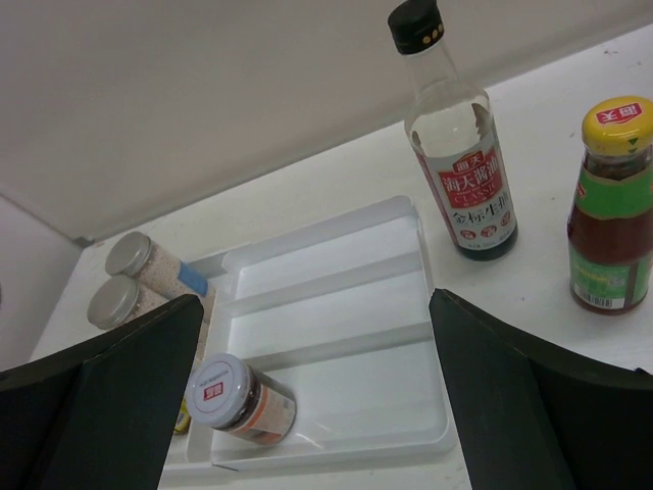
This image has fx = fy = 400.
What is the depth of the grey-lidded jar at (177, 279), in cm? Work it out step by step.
True size ≈ 13.4 cm
Opposite edges: (113, 247), (214, 298)
Size in the image = √((214 − 113)² + (298 − 247)²) = 113 px
Depth = focal length × true size ÷ size in the image = 400 × 13.4 ÷ 113 = 47.4 cm
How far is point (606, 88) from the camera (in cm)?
45.4
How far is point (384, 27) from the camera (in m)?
0.513
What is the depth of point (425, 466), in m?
0.327
